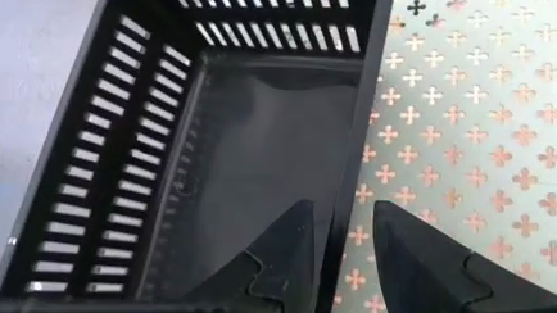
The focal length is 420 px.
<question>How far is the point at column 529, row 214 from the point at column 19, row 239? (in centimetres) Spell it out.</question>
<answer>Eighteen centimetres</answer>
<question>Please estimate how far the point at column 512, row 162 lies from the point at column 309, row 157. (in centimetres) Spell it out.</question>
<answer>Eight centimetres</answer>
<question>Which object lies further away from the lens, the point at column 529, row 214 or the point at column 3, row 69?</question>
<answer>The point at column 3, row 69</answer>
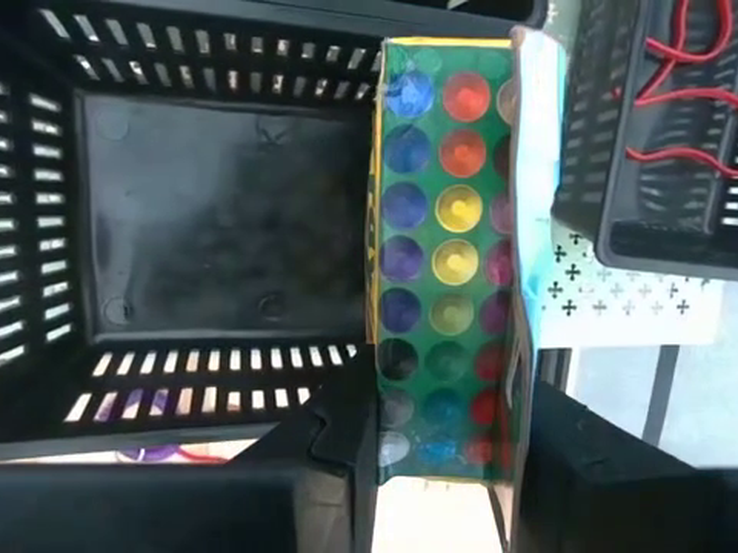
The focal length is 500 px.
<question>How far is the point at column 126, row 248 from the point at column 505, row 417? (in centimetres) Spell it out.</question>
<answer>Fourteen centimetres</answer>
<question>Please estimate how far the point at column 454, row 455 lies from the point at column 346, row 188. (in centimetres) Spell it out.</question>
<answer>Twelve centimetres</answer>
<question>Which object lies further away from the lens, the point at column 372, row 34 or the point at column 346, row 188?</question>
<answer>The point at column 346, row 188</answer>
